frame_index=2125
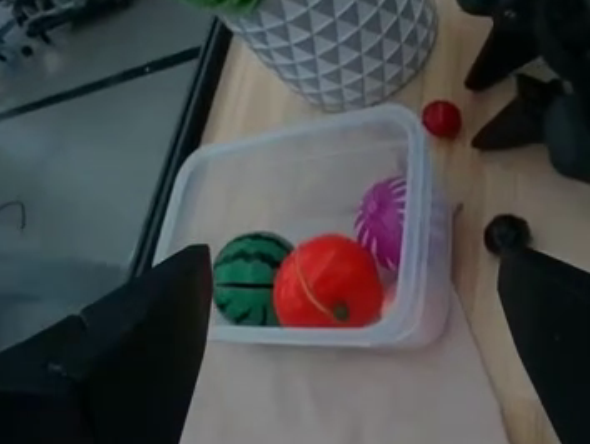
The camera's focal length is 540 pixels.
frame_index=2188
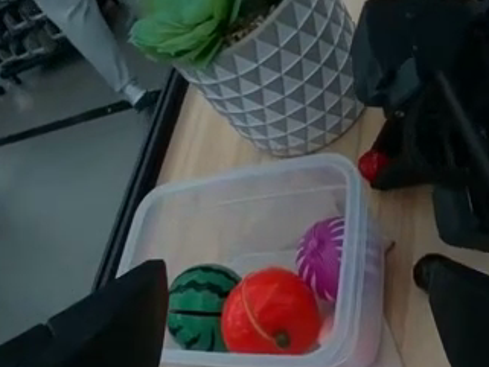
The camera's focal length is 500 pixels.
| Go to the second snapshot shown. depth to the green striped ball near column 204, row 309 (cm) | 32.1 |
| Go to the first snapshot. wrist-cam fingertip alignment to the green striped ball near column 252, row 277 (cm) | 4.5 to the left and 10.8 down |
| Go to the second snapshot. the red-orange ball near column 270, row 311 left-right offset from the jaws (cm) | 0.3 to the left |
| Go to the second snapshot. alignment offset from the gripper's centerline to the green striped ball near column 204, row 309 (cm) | 4.5 to the left and 12.0 down |
